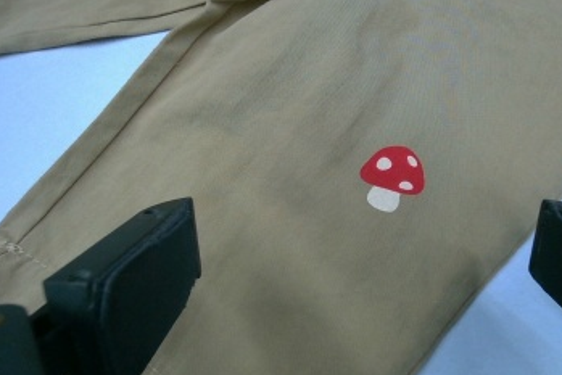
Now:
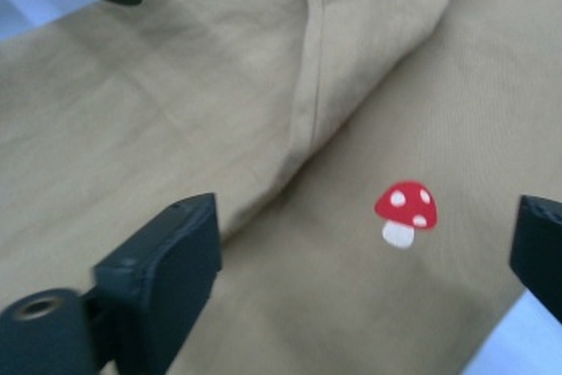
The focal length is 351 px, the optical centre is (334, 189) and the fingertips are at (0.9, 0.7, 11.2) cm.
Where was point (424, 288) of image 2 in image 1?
[409, 252]
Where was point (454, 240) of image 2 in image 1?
[442, 205]
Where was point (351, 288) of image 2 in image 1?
[334, 252]
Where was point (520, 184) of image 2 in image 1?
[512, 149]
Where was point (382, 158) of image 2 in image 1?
[369, 124]
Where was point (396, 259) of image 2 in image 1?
[381, 224]
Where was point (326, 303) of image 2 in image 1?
[307, 266]
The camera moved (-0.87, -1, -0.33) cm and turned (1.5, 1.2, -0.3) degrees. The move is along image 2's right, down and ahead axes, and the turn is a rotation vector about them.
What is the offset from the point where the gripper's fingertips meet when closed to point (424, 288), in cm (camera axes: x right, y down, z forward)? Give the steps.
In image 1: (409, 252)
Lens distortion: small
Corrected for the turn = (409, 252) rotated by (-1.5, -1.2, 0.3) degrees = (401, 262)
Disparity in y = 262 - 288 = -26 px
Pixels from centre = 262 - 189 = 73 px
Depth = (focal length × move down - pixels from centre × move ahead) / disparity = (351 × (-1) - 73 × (-0.33)) / (-26) = (-351 - (-24.09)) / (-26) = -326.91 / (-26) = 12.6 cm
Right of the camera = (x - centre x) × depth / focal length = (424 - 334) × 12.6 / 351 = 3.2 cm
Down from the camera = (y - centre y) × depth / focal length = (288 - 189) × 12.6 / 351 = 3.6 cm
Offset = (right, down, depth) - fingertips = (3.2, 3.6, 12.6) - (0.9, 0.7, 11.2) = (2.3, 2.9, 1.4) cm
Between the fingers? no
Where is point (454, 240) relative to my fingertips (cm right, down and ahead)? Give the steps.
In image 1: (442, 205)
Lens distortion: small
Corrected for the turn = (442, 205) rotated by (-1.5, -1.2, 0.3) degrees = (434, 215)
Disparity in y = 215 - 240 = -25 px
Pixels from centre = 215 - 189 = 26 px
Depth = (focal length × move down - pixels from centre × move ahead) / disparity = (351 × (-1) - 26 × (-0.33)) / (-25) = (-351 - (-8.58)) / (-25) = -342.42 / (-25) = 13.7 cm
Right of the camera = (x - centre x) × depth / focal length = (454 - 334) × 13.7 / 351 = 4.7 cm
Down from the camera = (y - centre y) × depth / focal length = (240 - 189) × 13.7 / 351 = 2.0 cm
Offset = (right, down, depth) - fingertips = (4.7, 2.0, 13.7) - (0.9, 0.7, 11.2) = (3.8, 1.3, 2.5) cm
Between the fingers? no
